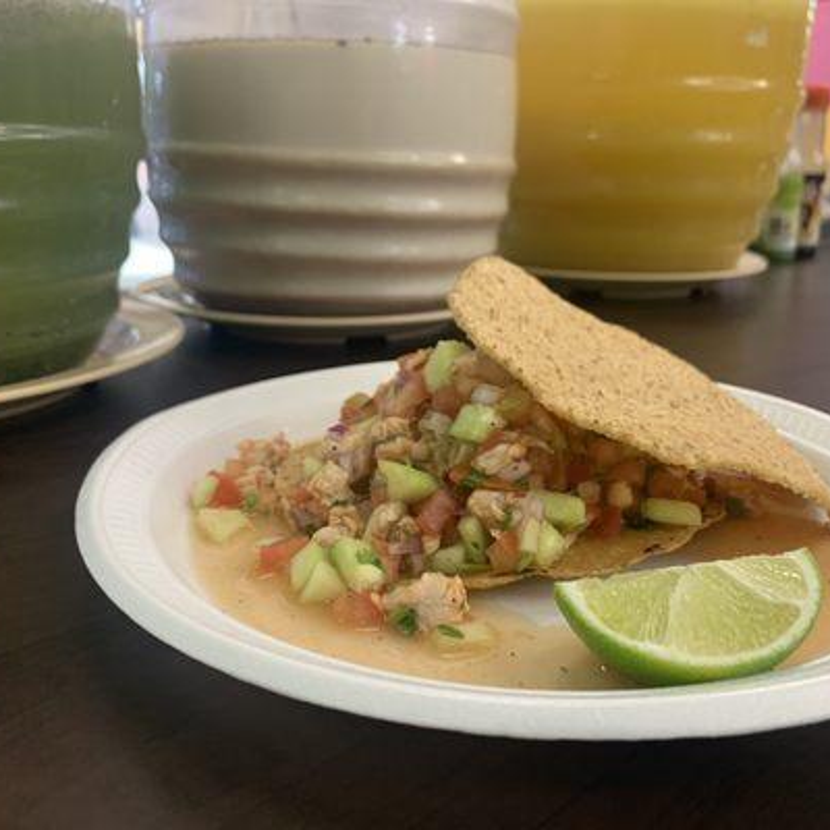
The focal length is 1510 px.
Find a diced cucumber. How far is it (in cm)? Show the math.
Pixel: (463, 638)
Edges: (430, 638), (494, 635)
Apparent span = sqrt((494 - 430)^2 + (638 - 635)^2) = 64 px
Real span ≈ 1.5 cm
Depth = focal length * real span / apparent span = 1510 * 1.5 / 64 = 35.4 cm
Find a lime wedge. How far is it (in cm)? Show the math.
Pixel: (698, 617)
Edges: (573, 629), (820, 604)
Apparent span = sqrt((820 - 573)^2 + (629 - 604)^2) = 248 px
Real span ≈ 5.4 cm
Depth = focal length * real span / apparent span = 1510 * 5.4 / 248 = 32.9 cm
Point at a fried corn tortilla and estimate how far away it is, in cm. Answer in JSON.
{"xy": [623, 407], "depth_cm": 40.3}
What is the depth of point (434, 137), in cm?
54.6
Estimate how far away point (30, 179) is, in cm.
44.2
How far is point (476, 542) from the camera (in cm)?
39.3
